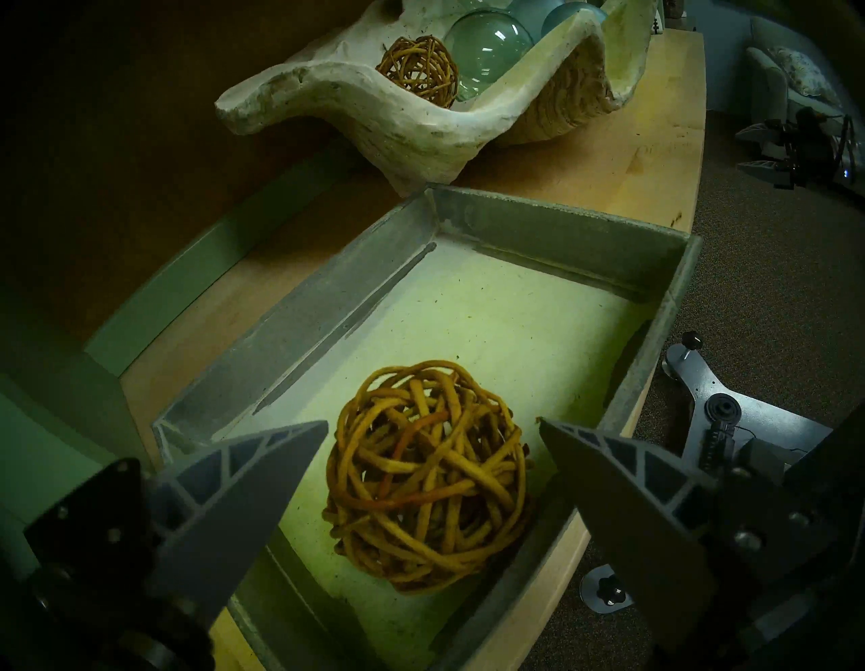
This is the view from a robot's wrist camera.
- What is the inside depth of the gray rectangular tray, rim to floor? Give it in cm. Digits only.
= 4.7
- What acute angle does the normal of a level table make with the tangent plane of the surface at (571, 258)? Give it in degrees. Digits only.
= 7
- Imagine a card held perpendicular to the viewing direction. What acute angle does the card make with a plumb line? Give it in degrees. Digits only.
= 48
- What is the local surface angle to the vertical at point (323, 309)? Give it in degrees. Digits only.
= 2
